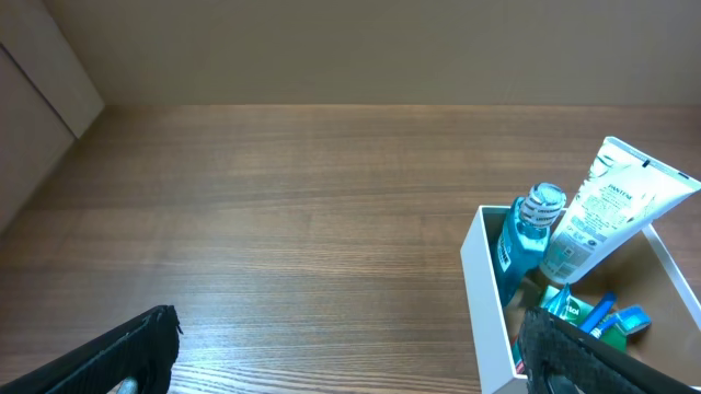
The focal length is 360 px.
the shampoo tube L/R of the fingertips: right
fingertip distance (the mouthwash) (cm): 30.3
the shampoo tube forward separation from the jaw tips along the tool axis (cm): 22.0
